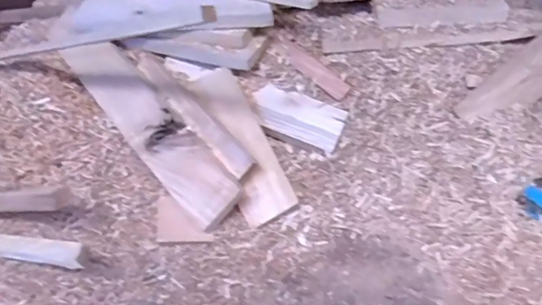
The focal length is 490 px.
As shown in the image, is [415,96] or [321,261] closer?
[321,261]

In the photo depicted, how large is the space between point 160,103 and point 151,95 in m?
0.016

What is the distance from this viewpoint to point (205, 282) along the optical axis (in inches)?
23.05

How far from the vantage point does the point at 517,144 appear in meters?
0.694

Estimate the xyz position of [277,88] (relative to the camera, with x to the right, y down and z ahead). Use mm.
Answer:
(9, -94, 722)

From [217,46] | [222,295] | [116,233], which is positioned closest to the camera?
[222,295]

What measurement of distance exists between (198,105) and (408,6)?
354mm

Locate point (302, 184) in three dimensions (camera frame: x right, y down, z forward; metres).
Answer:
(0.043, 0.043, 0.670)

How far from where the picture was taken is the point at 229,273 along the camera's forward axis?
59.5 centimetres

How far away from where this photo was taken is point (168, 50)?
0.741 meters

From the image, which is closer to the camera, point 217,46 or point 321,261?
point 321,261

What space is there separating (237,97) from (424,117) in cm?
27.0

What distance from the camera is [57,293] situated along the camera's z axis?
0.583 m

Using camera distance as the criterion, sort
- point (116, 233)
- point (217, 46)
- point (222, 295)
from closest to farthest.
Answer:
point (222, 295)
point (116, 233)
point (217, 46)

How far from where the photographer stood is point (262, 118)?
703 mm

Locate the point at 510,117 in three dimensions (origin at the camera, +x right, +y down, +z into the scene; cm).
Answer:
(34.5, -5.0, 71.3)

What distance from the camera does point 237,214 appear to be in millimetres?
634

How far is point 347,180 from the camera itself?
66.1 cm

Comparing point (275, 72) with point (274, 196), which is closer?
point (274, 196)

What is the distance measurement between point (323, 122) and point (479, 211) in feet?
0.775

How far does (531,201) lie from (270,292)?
0.367m

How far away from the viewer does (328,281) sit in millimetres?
591

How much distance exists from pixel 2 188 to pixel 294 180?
0.417 metres
